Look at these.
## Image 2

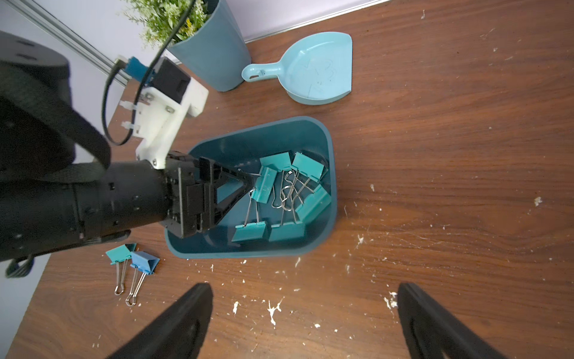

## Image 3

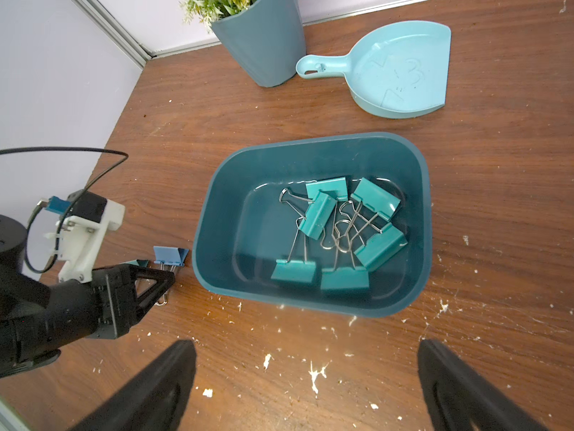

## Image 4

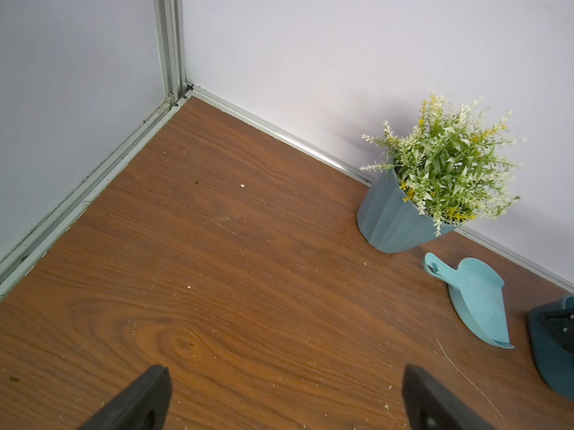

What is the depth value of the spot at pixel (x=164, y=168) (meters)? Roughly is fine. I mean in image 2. 0.19 m
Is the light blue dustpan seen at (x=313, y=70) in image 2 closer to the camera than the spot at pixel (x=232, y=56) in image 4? yes
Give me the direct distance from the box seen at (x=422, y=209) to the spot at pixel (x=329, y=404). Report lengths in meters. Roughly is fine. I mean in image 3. 0.20 m
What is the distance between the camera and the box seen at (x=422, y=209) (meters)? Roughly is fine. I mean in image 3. 0.21 m
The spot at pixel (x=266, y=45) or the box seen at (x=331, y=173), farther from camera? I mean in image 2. the spot at pixel (x=266, y=45)
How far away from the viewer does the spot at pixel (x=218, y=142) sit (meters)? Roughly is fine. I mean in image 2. 0.32 m
